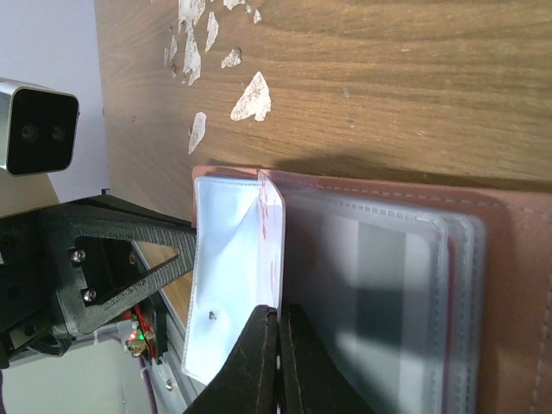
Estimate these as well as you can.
<question>Tell me how far into the scene the spot at (534, 377) sits, measured from the camera.
[a] 6.1 cm
[b] 2.3 cm
[c] 3.7 cm</question>
<answer>[a] 6.1 cm</answer>
<question>Tell me how far into the scene the spot at (162, 301) sits, measured from the camera.
[a] 31.4 cm
[b] 17.6 cm</question>
<answer>[a] 31.4 cm</answer>
<question>Tell me how far into the scene the spot at (312, 42) sits, measured from the camera.
[a] 4.9 cm
[b] 10.1 cm</question>
<answer>[b] 10.1 cm</answer>
<question>Tell me how far into the scene the spot at (319, 360) sits, measured from the camera.
[a] 15.7 cm
[b] 6.3 cm
[c] 9.9 cm
[d] 24.8 cm</question>
<answer>[b] 6.3 cm</answer>
<question>Tell me how far into the scene the spot at (235, 248) sits, measured from the camera.
[a] 5.5 cm
[b] 14.4 cm
[c] 8.9 cm</question>
<answer>[b] 14.4 cm</answer>
